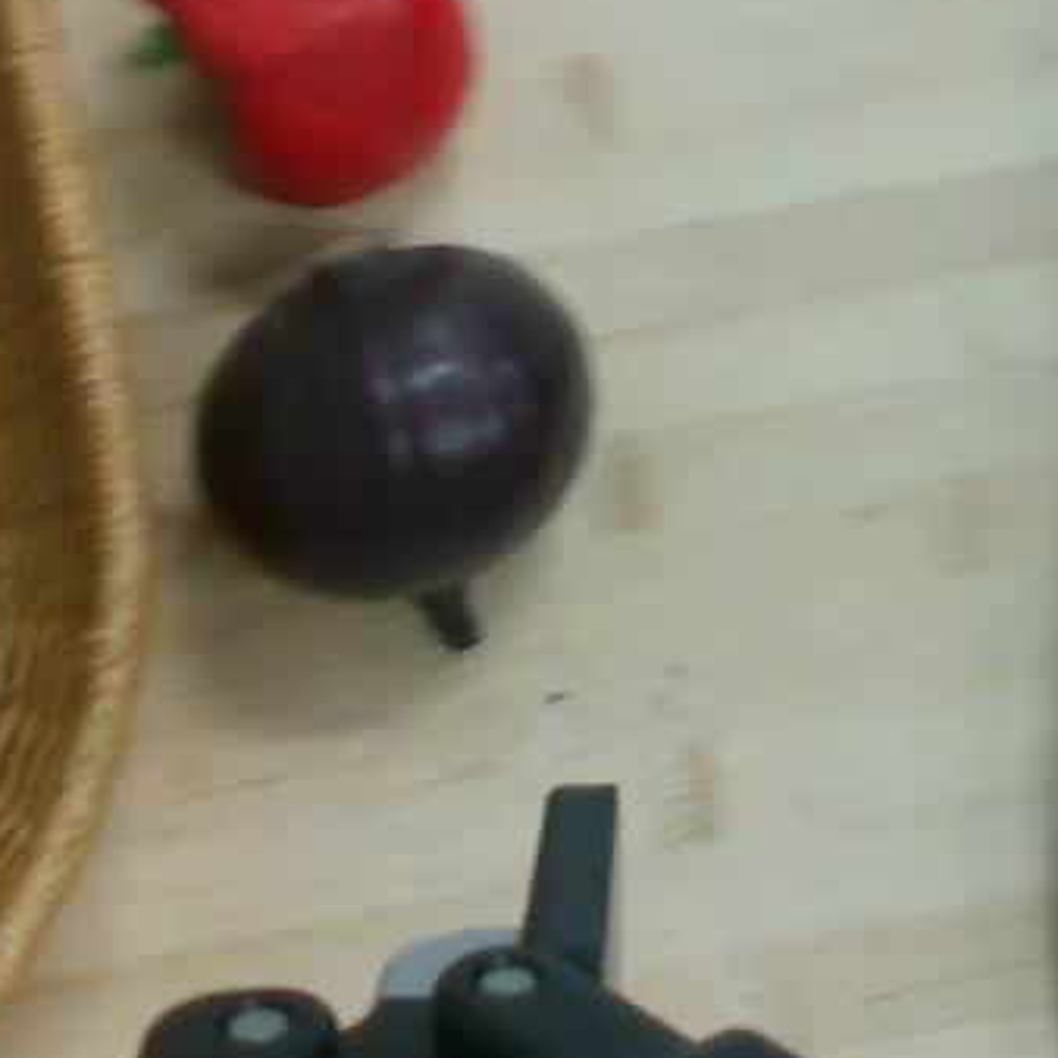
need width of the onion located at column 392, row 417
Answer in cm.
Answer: 7.1 centimetres
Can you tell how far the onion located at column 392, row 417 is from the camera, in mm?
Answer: 362 millimetres
